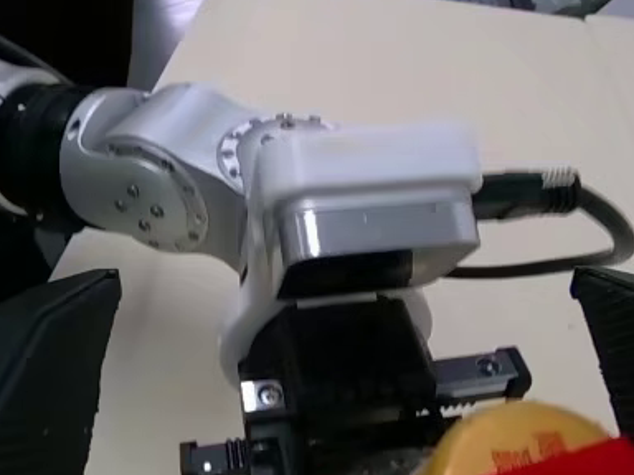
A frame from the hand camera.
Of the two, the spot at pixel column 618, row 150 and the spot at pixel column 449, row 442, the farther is the spot at pixel column 618, row 150.
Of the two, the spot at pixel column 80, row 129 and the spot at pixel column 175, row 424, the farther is the spot at pixel column 175, row 424.
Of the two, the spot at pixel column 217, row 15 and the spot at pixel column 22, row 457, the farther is the spot at pixel column 217, row 15.
